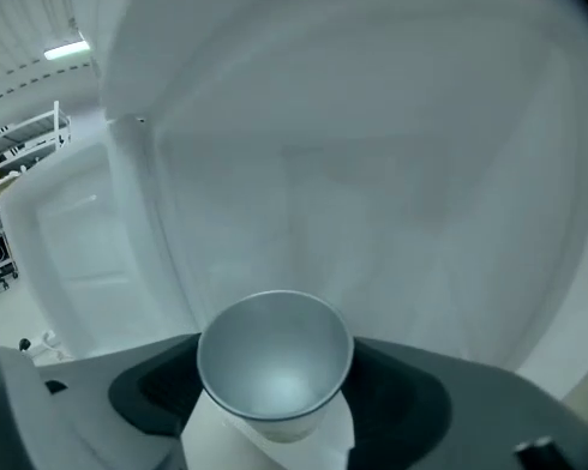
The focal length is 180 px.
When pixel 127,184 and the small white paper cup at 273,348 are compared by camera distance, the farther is pixel 127,184.
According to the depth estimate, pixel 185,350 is 2.3 in from the camera.
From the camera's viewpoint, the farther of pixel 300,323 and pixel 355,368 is pixel 300,323.
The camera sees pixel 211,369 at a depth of 2.5 in.
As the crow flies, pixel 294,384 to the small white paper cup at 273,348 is 0.9 in.
